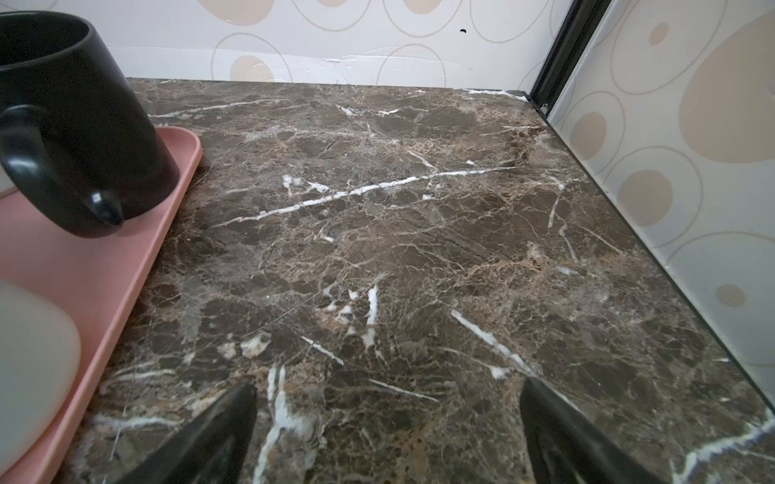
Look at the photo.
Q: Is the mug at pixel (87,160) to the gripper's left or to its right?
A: left
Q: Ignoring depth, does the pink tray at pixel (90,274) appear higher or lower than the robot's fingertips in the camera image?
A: higher
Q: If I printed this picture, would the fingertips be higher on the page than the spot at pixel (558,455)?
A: yes
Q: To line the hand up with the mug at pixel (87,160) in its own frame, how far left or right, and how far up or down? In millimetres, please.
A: left 188 mm, then up 54 mm
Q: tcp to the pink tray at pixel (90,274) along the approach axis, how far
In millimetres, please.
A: 81 mm
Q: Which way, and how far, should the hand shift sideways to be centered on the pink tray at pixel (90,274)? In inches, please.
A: left 7.5 in
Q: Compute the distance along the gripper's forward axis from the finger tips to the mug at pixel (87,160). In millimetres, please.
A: 107 mm
